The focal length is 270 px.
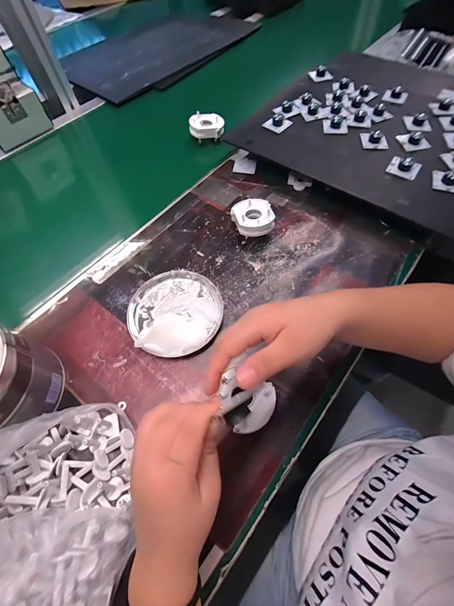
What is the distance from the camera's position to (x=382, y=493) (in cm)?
25.3

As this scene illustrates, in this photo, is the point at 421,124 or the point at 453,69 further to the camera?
the point at 453,69

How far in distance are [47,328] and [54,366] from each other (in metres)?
0.06

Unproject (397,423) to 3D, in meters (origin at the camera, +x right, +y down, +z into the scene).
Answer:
(0.307, 0.217, 0.494)

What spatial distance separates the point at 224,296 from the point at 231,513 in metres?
0.25

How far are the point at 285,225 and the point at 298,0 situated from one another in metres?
1.20

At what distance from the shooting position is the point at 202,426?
20.1cm

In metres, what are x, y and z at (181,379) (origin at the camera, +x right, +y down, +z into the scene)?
(-0.057, 0.096, 0.342)

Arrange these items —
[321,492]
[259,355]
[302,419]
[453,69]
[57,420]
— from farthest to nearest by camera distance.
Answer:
[453,69]
[321,492]
[302,419]
[57,420]
[259,355]

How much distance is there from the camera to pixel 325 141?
49.7 centimetres

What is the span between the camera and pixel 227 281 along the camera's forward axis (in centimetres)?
40.9

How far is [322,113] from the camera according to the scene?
0.54m

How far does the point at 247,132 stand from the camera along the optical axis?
1.725ft

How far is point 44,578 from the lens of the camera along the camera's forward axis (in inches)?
8.97

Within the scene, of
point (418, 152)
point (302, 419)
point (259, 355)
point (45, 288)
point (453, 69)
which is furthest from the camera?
point (45, 288)

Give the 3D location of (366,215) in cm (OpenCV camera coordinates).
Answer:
(22.7, -14.1, 44.5)

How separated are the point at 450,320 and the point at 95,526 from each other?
39.4 cm

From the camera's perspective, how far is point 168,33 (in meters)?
0.93

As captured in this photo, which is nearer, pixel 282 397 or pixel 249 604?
pixel 282 397

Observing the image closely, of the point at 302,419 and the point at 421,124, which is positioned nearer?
the point at 302,419

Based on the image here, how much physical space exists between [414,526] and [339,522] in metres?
0.08

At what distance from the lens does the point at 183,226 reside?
0.47 metres

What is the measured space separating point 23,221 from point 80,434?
1.04 metres
